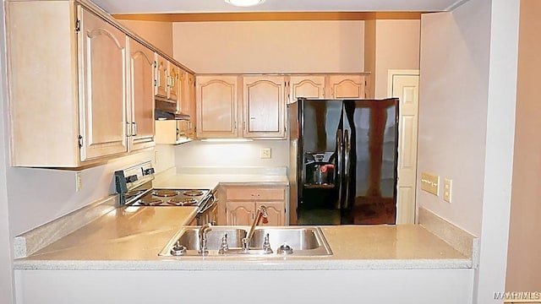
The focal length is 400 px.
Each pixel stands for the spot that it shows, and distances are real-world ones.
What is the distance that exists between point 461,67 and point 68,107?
1.77m

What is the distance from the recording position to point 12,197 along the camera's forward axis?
1.69m

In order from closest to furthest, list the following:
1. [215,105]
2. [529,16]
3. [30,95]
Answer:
1. [30,95]
2. [529,16]
3. [215,105]

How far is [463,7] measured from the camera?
1894mm

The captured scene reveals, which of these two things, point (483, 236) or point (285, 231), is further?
point (285, 231)

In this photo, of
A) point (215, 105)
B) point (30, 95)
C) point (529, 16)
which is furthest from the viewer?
point (215, 105)

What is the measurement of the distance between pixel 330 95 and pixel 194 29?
1.85 metres

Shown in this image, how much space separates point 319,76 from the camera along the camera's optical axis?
4.46 meters

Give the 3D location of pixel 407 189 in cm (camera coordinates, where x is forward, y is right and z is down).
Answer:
(439, 151, 41)

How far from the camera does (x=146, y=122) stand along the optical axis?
2.53 metres

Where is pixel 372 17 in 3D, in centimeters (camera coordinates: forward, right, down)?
(436, 111, -147)

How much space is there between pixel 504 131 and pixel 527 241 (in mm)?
1872

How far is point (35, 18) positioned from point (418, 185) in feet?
7.02

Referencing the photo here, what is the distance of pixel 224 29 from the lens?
484 centimetres

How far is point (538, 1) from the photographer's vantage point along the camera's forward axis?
9.89 ft

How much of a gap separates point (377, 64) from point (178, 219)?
2.74 metres

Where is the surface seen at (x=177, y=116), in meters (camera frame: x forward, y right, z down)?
(3.36, -0.78, -0.29)

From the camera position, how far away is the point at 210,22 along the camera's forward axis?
484cm

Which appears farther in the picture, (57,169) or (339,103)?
(339,103)

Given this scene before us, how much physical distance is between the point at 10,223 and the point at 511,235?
328cm

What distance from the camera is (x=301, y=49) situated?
482 cm

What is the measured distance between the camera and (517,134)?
304 centimetres

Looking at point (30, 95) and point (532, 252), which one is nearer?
point (30, 95)
